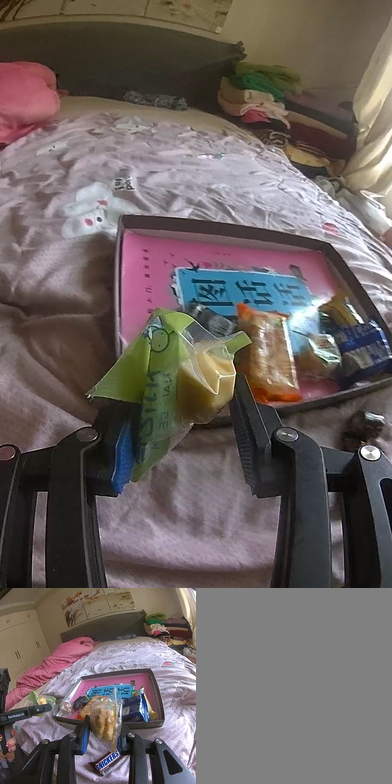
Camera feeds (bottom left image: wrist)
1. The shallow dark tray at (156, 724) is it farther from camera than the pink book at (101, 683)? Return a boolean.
False
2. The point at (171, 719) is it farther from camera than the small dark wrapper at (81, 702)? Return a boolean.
False
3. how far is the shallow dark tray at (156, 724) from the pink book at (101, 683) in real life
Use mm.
Best guess: 262mm.
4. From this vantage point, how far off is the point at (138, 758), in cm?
The depth is 4.3cm.
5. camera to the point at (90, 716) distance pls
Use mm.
106mm.
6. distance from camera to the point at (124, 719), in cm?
Roughly 17.5cm.
